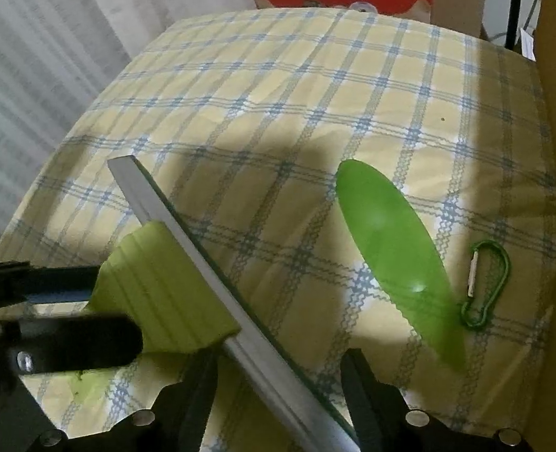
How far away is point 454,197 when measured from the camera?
0.144 meters

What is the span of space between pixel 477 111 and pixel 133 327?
0.713 ft

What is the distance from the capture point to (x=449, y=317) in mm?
117

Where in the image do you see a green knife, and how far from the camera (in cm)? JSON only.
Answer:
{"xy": [396, 251], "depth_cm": 13.7}

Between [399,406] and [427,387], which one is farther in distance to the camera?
[427,387]

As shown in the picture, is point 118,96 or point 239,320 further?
point 118,96

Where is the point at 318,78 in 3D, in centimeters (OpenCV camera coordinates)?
(2.7, -10.3, 20.8)

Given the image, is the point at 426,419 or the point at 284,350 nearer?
the point at 426,419

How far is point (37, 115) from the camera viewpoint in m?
0.357

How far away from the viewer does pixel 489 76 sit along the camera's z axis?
7.30 inches

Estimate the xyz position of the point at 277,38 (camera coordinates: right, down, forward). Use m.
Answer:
(0.000, -0.164, 0.249)

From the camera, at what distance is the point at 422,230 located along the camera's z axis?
0.139 metres

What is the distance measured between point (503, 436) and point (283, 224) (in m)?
0.126

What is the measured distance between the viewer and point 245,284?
0.144 meters

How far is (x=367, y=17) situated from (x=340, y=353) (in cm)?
27.9

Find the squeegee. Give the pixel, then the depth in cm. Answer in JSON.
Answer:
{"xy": [201, 313], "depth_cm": 12.5}

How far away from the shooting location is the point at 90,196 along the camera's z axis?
0.203m

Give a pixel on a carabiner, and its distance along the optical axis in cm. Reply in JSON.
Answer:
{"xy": [486, 282], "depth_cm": 12.1}

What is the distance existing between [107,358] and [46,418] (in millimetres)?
112

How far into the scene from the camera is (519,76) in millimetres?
182
